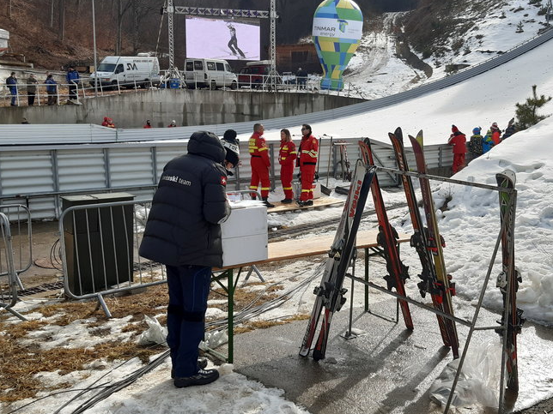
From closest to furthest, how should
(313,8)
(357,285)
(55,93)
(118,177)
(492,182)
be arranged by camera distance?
(357,285)
(492,182)
(118,177)
(55,93)
(313,8)

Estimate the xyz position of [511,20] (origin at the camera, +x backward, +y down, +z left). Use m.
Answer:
(-44.76, -14.38, -18.03)

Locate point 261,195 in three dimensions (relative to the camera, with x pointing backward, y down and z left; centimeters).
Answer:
(-1307, -25, 32)

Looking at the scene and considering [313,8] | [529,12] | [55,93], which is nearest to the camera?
[55,93]

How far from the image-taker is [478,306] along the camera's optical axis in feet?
12.9

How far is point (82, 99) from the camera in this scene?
97.6 ft

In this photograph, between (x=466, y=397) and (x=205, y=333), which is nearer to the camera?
(x=466, y=397)

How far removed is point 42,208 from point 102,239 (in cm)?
620

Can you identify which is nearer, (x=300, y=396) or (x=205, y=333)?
(x=300, y=396)

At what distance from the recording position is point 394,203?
13.3 metres

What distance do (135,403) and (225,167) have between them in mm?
2019

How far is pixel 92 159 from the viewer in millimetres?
13414

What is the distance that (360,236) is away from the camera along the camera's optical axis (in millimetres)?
6199

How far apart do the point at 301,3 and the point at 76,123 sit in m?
51.9

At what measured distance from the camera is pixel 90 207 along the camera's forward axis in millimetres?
7197

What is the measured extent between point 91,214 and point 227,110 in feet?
88.9

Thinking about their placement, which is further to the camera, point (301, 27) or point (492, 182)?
point (301, 27)

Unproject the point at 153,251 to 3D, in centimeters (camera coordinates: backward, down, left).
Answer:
(-455, 33, 92)

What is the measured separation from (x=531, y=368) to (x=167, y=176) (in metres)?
3.48

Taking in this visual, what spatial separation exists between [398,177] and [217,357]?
3.31 metres

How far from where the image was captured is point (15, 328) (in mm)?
6215

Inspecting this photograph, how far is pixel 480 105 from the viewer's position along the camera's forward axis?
25.6 meters

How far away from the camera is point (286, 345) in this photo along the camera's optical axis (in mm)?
5633
